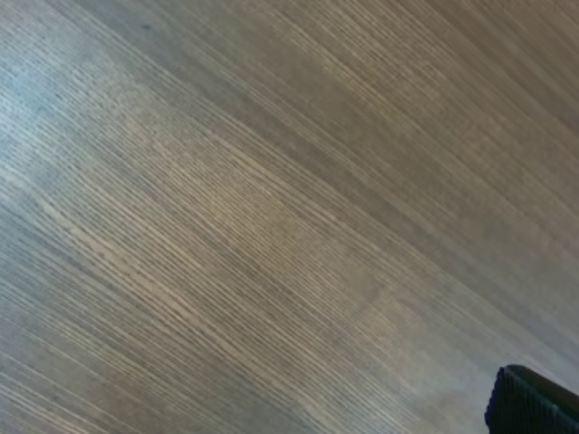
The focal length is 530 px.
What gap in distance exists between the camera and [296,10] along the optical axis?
332 millimetres

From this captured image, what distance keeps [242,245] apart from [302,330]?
0.220 feet

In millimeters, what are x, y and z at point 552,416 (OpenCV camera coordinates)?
(38, 29, 81)

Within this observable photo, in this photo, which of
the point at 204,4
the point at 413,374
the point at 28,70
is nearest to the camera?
the point at 28,70

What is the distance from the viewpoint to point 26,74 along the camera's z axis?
0.28 meters

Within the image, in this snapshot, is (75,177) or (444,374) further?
(444,374)

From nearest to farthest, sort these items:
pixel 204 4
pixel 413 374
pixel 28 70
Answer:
pixel 28 70
pixel 204 4
pixel 413 374

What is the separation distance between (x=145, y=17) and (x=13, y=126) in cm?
9.9

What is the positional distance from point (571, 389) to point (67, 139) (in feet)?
1.28

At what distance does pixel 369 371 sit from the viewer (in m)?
0.35

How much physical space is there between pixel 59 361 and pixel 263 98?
7.71 inches

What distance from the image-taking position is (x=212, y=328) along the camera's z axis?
0.32m

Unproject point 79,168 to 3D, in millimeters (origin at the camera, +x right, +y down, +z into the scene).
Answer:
(-120, -27, 293)

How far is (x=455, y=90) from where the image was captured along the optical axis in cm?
37.0

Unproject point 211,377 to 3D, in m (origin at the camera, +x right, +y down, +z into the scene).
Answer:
(-0.048, 0.097, 0.320)

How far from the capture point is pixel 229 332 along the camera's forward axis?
0.32m

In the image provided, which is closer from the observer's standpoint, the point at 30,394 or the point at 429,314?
the point at 30,394

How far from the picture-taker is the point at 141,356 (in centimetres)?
30.6

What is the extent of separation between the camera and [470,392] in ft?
1.24

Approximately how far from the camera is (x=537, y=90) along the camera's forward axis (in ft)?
1.28

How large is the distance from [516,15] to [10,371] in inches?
15.83

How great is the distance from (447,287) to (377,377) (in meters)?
0.08
